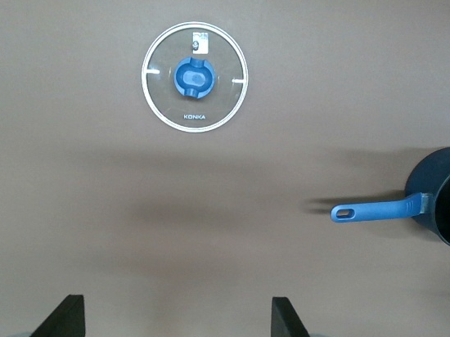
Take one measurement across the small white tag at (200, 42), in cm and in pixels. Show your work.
Real size ~ 3.1 cm
Opposite edges: (200, 33), (200, 53)
Size in the image = 53 - 33 = 20 px
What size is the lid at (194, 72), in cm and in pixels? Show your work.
Real size ~ 17.1 cm
Opposite edges: (194, 22), (194, 132)
Size in the image = 132 - 22 = 110 px
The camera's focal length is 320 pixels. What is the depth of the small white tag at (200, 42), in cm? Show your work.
Depth = focal length * real size / size in the image = 320 * 3.1 / 20 = 49.6 cm
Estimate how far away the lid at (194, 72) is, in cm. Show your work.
Depth = focal length * real size / size in the image = 320 * 17.1 / 110 = 49.7 cm
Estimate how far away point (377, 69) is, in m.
0.52
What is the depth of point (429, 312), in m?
0.65
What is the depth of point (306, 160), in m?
0.56
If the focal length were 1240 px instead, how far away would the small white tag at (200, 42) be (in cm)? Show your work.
Depth = focal length * real size / size in the image = 1240 * 3.1 / 20 = 192.2 cm
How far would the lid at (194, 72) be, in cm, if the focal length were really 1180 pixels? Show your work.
Depth = focal length * real size / size in the image = 1180 * 17.1 / 110 = 183.4 cm
